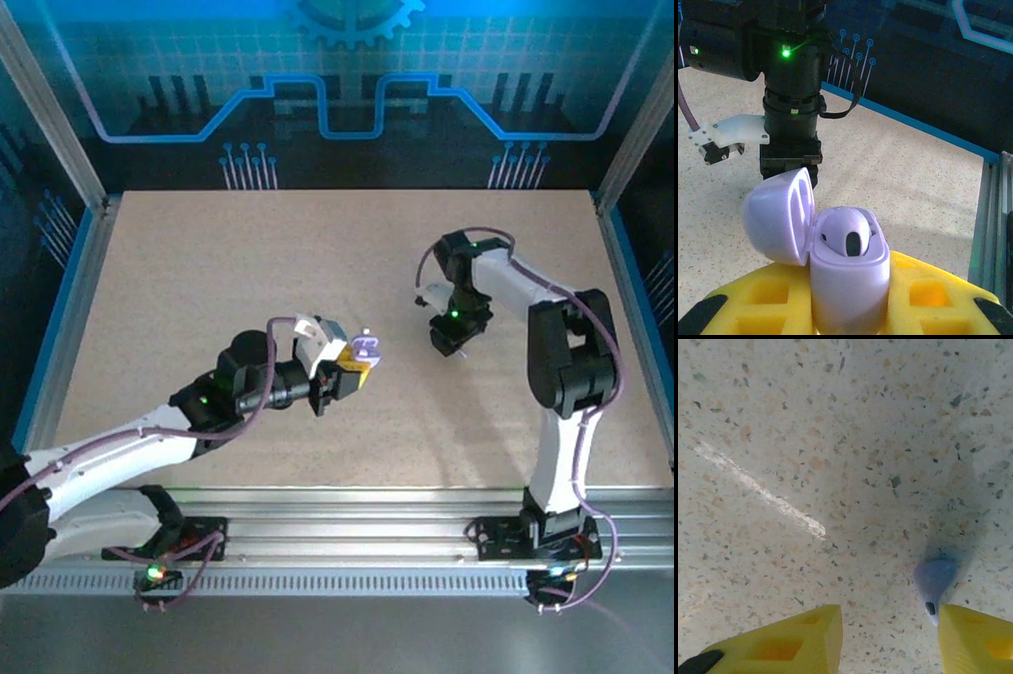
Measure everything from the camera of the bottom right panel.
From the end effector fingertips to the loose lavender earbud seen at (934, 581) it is 1 in.
